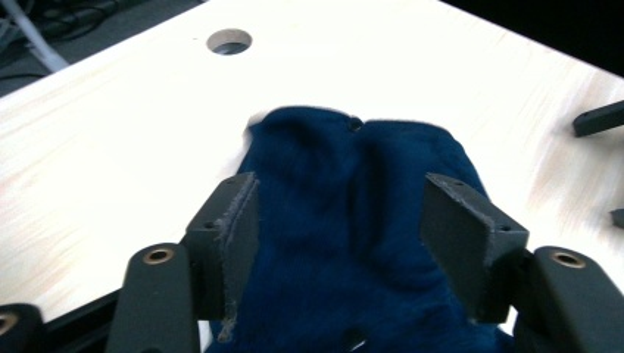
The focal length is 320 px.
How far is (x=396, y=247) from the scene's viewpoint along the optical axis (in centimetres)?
21.9

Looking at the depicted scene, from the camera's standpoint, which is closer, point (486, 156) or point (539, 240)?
point (539, 240)

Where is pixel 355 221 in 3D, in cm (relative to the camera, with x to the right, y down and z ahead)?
(3.2, 3.3, 23.5)

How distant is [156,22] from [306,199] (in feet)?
5.411

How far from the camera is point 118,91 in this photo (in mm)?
308

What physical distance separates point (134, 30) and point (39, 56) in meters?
0.392

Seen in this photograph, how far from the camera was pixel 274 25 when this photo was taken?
0.377m

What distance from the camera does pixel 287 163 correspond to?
0.846 ft

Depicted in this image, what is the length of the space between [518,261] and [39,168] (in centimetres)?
32.7

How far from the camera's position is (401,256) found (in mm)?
216

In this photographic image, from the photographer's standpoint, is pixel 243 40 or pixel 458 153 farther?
pixel 243 40

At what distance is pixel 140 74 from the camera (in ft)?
1.060

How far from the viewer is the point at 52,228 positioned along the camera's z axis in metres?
0.229

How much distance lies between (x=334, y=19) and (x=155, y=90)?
223 millimetres

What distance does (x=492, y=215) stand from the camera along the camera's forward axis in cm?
7.5

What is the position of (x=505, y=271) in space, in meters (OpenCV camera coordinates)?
(0.043, 0.021, 0.071)

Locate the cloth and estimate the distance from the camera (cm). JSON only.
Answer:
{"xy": [346, 169], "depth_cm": 25.7}

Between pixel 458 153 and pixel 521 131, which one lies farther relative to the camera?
pixel 521 131
